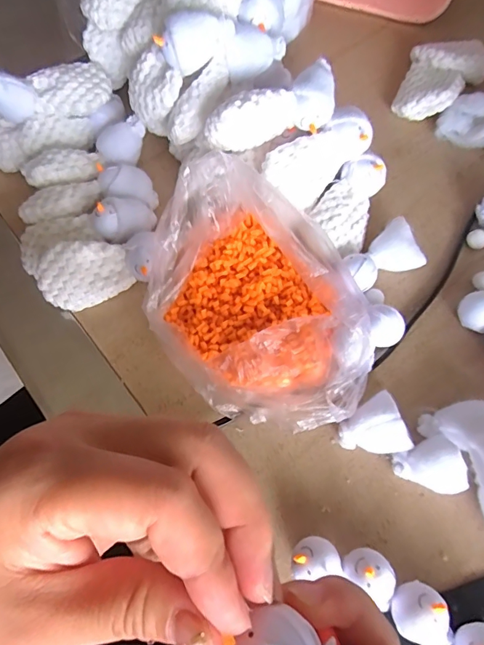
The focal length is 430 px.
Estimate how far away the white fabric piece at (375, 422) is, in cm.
24.4
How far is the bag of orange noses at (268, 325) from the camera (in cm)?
25.8
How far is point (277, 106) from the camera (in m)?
0.247
